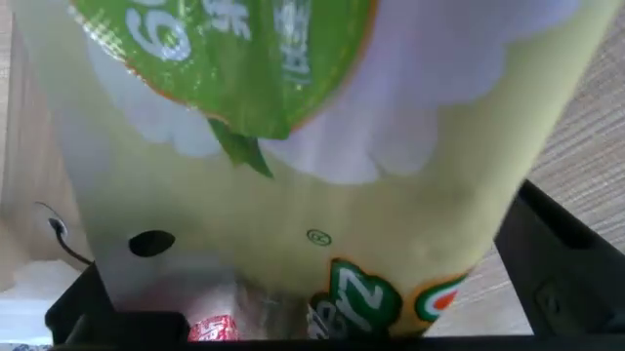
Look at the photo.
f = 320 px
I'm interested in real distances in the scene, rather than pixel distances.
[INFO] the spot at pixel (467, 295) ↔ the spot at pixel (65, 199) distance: 41.2 cm
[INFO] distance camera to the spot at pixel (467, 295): 21.0 cm
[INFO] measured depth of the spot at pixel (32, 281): 42.4 cm
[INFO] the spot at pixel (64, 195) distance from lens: 35.5 cm
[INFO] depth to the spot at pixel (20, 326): 38.7 cm
